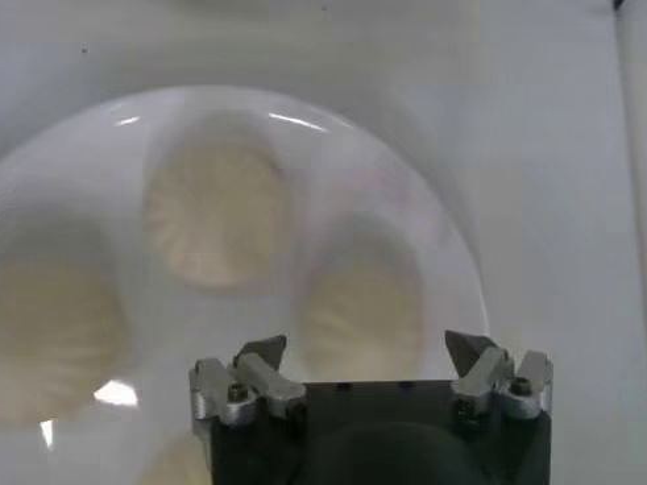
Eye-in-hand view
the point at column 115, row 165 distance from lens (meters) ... 0.251
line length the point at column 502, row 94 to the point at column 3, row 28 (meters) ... 0.323
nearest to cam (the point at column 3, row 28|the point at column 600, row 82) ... point at column 3, row 28
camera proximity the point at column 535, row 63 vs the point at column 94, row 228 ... point at column 94, row 228
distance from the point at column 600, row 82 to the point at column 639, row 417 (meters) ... 0.261
